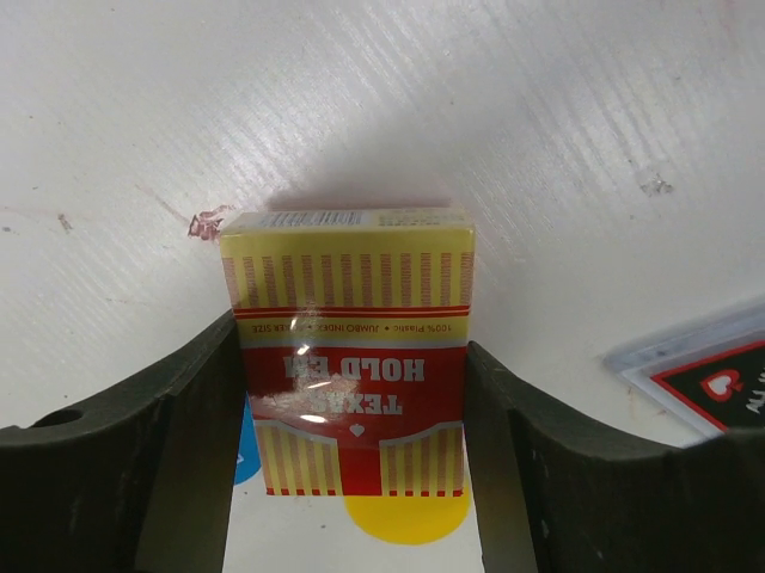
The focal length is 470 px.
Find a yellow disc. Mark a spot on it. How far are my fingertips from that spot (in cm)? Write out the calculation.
Where the fingertips would meet: at (365, 351), depth ≈ 14.9 cm
Yellow disc: at (395, 519), depth ≈ 19.0 cm
Ahead = object depth - fingertip depth = 19.0 - 14.9 = 4.1 cm
Right of the fingertips ≈ 1.0 cm
Down from the fingertips ≈ 7.4 cm
Total distance = sqrt(ahead^2 + right^2 + down^2) = sqrt(4.1^2 + 1.0^2 + 7.4^2) = 8.5 cm
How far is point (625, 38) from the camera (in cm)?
12.4
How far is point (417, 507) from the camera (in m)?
0.185
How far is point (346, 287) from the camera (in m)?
0.124
